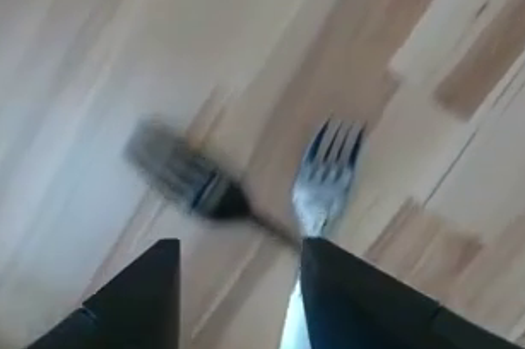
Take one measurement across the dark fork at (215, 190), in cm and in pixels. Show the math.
True span ≈ 2.4 cm
Edge pixels: (197, 215), (229, 173)
Apparent span = √((229 - 197)² + (215 - 173)²) = 53 px
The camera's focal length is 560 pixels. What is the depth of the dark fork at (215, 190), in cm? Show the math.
Distance = focal length × true span / apparent span = 560 × 2.4 / 53 = 25.4 cm
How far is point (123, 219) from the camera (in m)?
0.254
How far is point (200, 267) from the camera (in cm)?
25.8
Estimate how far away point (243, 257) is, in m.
0.256
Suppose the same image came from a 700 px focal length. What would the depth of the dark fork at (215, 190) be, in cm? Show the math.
Distance = focal length × true span / apparent span = 700 × 2.4 / 53 = 31.7 cm
